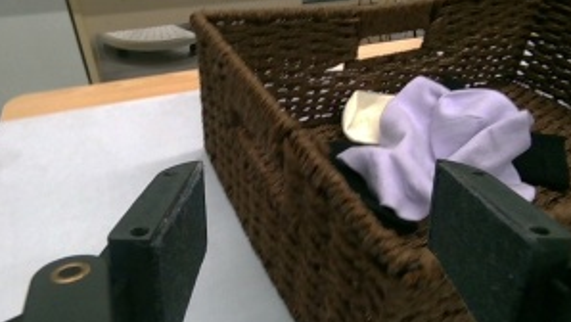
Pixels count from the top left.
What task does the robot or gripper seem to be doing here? It seems to be picking up or putting down cloth items at a woven container.
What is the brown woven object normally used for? Holding or storing things
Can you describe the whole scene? A dark brown woven basket sits on a table with a white surface and a wooden edge, and it holds crumpled lilac, cream and black fabric. Two dark gripper fingers reach in from the bottom of the view, one of them over the basket. A grey object that may be a chair is blurry in the background.
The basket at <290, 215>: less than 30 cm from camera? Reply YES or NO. YES
